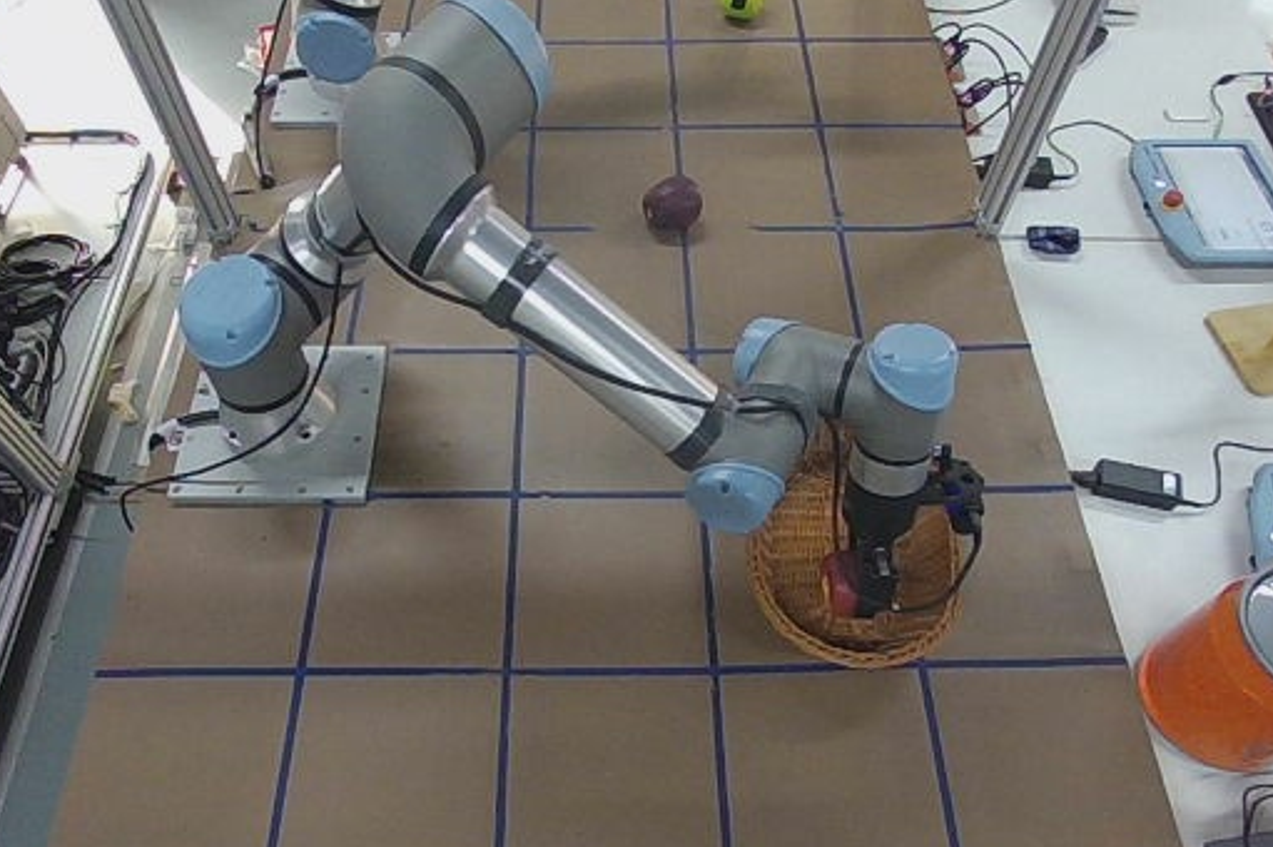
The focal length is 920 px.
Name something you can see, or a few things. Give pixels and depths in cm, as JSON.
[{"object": "small blue device", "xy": [1040, 237], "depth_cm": 149.5}, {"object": "black laptop power brick", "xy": [1149, 487], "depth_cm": 124.8}, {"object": "aluminium frame post", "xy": [1084, 8], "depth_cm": 110.1}, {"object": "blue teach pendant", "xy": [1216, 203], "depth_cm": 151.4}]
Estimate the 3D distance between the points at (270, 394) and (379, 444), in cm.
16.4
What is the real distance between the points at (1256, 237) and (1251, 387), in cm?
29.7
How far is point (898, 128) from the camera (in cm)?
153.8
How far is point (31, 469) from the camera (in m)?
1.923
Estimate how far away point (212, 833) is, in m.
0.976
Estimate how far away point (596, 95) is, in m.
1.584
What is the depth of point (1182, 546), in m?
1.227
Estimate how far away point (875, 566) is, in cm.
91.5
